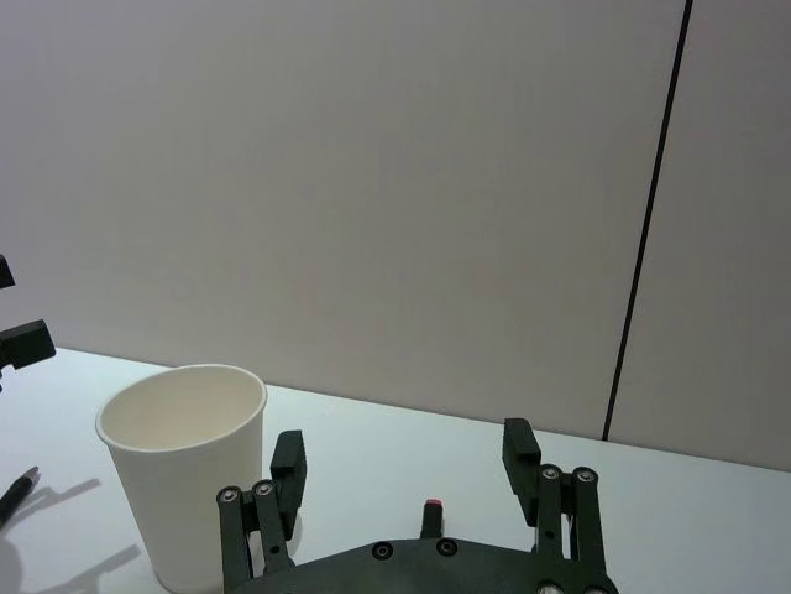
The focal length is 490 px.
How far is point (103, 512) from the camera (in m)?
0.345
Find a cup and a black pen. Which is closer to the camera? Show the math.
Cup: at (179, 432), depth ≈ 30.3 cm
Black pen: at (22, 485), depth ≈ 35.3 cm
Compare the depths: 30.3 < 35.3
Answer: cup
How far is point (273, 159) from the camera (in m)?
0.426
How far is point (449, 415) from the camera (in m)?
0.465
